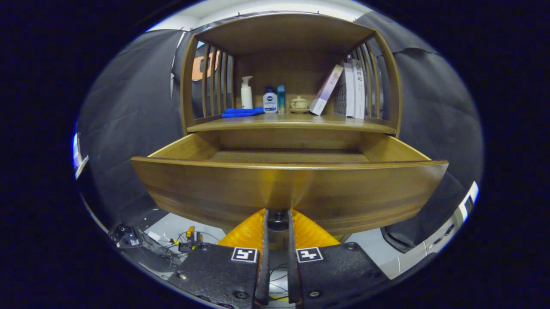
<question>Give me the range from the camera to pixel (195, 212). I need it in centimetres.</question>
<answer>16.0 centimetres</answer>
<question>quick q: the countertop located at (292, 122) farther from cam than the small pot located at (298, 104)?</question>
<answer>No</answer>
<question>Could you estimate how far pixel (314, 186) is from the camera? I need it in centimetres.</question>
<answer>12.3 centimetres</answer>
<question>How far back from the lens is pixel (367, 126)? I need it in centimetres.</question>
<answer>25.2 centimetres</answer>
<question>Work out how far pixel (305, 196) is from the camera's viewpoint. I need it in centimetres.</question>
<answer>12.9 centimetres</answer>
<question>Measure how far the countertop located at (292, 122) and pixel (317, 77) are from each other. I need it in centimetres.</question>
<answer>41.1 centimetres</answer>
